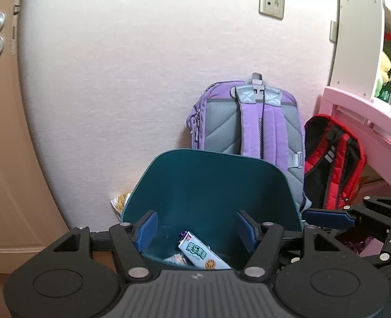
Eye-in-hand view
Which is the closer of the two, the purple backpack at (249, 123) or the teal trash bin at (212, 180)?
the teal trash bin

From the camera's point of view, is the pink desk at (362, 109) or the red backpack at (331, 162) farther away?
the red backpack

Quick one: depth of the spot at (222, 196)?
15.7 inches

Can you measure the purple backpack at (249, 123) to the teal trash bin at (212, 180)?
6.9 inches

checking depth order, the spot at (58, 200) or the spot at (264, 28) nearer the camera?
the spot at (264, 28)

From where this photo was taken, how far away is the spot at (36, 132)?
19.5 inches

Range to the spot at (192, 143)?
20.1 inches

